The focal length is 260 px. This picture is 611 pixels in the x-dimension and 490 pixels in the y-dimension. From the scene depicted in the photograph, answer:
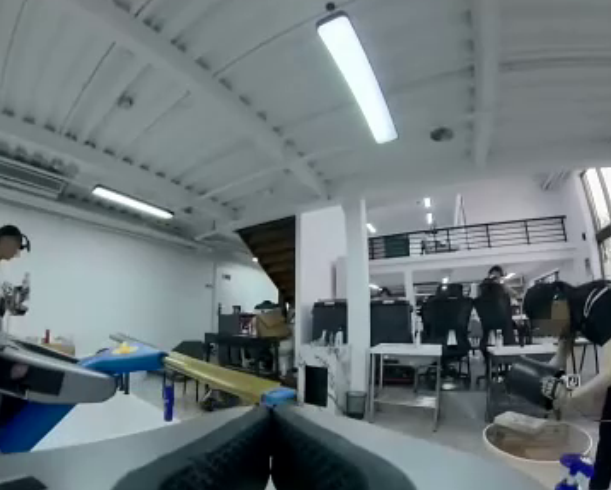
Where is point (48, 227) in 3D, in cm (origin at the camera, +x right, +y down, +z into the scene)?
(-437.5, -43.8, 321.6)

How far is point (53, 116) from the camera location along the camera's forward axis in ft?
6.269

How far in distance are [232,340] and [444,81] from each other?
408.8 centimetres

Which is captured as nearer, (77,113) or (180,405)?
(77,113)

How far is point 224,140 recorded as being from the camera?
9.340 ft

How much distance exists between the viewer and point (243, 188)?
156.38 inches

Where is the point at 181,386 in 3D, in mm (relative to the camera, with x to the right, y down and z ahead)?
(-1989, 2298, 3511)

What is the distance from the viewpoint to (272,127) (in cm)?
270.7

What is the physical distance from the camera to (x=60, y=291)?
324.3cm

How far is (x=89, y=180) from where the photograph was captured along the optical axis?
3.161 m

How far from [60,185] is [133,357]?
4.339 metres

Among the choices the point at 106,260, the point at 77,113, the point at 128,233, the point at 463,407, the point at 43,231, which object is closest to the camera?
the point at 77,113

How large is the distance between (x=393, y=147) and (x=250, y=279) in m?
4.804

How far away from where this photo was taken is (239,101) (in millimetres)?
2276

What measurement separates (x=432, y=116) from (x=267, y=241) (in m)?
3.783

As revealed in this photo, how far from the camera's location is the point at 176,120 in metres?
2.430

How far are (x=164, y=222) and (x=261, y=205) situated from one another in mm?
2238

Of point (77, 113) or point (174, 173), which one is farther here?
point (174, 173)

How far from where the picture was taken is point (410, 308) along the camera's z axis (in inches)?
131.01

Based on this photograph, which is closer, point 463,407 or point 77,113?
point 77,113

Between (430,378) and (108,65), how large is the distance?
195.64 inches

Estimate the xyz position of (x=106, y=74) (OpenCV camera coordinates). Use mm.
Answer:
(-1653, -1559, 1680)

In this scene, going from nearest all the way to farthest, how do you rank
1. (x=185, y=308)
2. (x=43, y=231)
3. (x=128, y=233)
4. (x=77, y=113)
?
(x=77, y=113) → (x=43, y=231) → (x=128, y=233) → (x=185, y=308)
